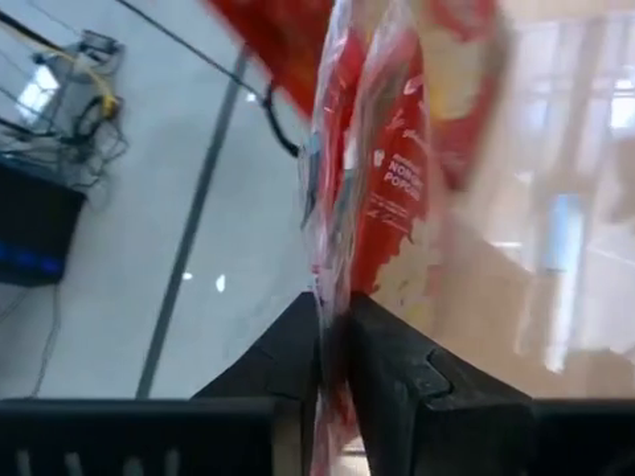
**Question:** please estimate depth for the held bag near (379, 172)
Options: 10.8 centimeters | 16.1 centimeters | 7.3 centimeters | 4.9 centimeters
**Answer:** 10.8 centimeters

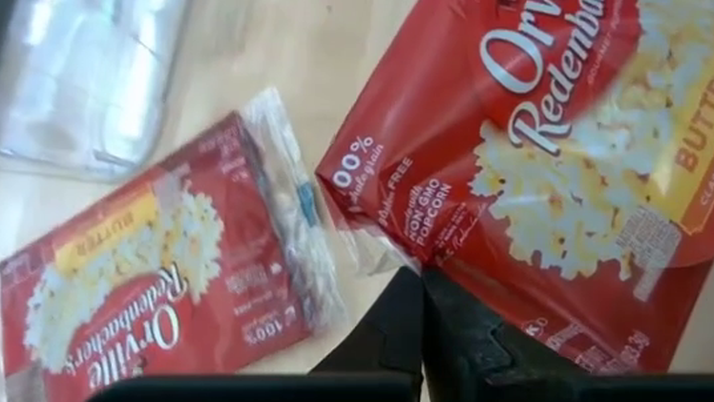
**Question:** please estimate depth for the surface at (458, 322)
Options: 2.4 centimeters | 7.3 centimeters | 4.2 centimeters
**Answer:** 7.3 centimeters

